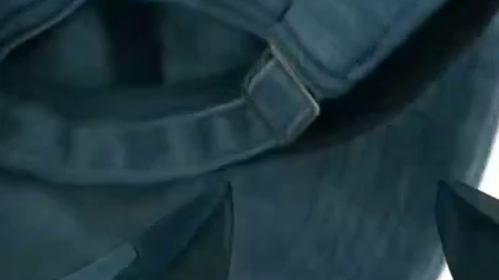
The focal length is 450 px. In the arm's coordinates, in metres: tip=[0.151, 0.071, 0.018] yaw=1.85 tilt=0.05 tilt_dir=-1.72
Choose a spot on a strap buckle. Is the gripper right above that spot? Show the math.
Strap buckle: pixel (282, 89)
Going straight down, the gripper lands at: (340, 153)
Error right in the image ≈ -0.017 m
Error up in the image ≈ 0.023 m
Image right, in the arm's axes = (cos(yaw), sin(yaw)) = (cos(1.85), sin(1.85)) = (-0.276, 0.961)
Image up, in the arm's axes = (-sin(yaw), cos(yaw)) = (-0.961, -0.276)
Move = error right * image right + error up * image up = -0.017 * (-0.276, 0.961) + 0.023 * (-0.961, -0.276) = (-0.017, -0.023) m
New position = tip + move = (0.151, 0.071) + (-0.017, -0.023) = (0.134, 0.048) m
Length of the move = sqrt((-0.017)^2 + (-0.023)^2) = 0.029 m
Lined up (within 0.02 m)? 0.029 >= 0.02, so no
